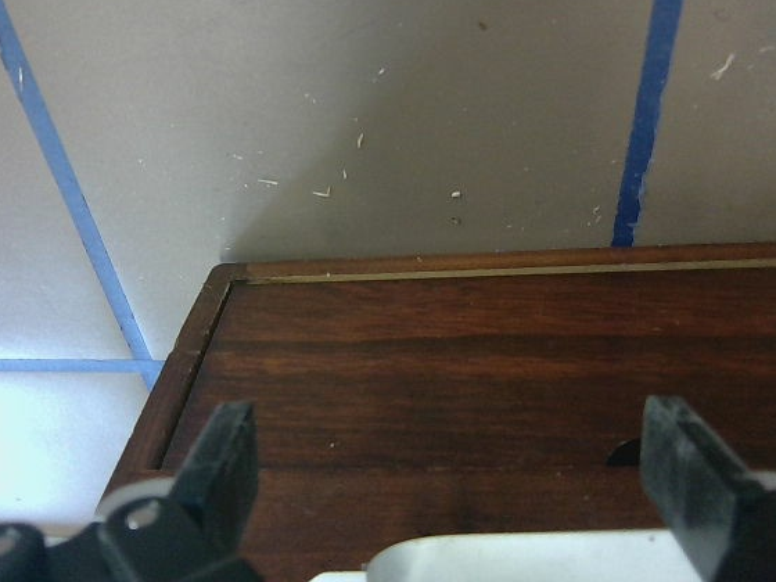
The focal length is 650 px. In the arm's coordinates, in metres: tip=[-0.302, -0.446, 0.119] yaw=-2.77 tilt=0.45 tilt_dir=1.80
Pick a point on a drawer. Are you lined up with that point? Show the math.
Drawer: pixel (502, 360)
Spot straight below the gripper: (455, 154)
Gap right in the picture ≈ 0.020 m
Gap up in the picture ≈ -0.050 m
Picture right, in the arm's axes = (cos(yaw), sin(yaw)) = (cos(-2.77), sin(-2.77)) = (-0.932, -0.363)
Picture up, in the arm's axes = (-sin(yaw), cos(yaw)) = (0.363, -0.932)
Move = gap right × picture right + gap up × picture up = 0.020 × (-0.932, -0.363) + (-0.050) × (0.363, -0.932) = (-0.037, 0.039) m
New position = tip + move = (-0.302, -0.446) + (-0.037, 0.039) = (-0.339, -0.407) m
Distance to move = √((-0.037)² + 0.039²) = 0.054 m
Lined up (within 0.02 m)? 0.054 ≥ 0.02, so no
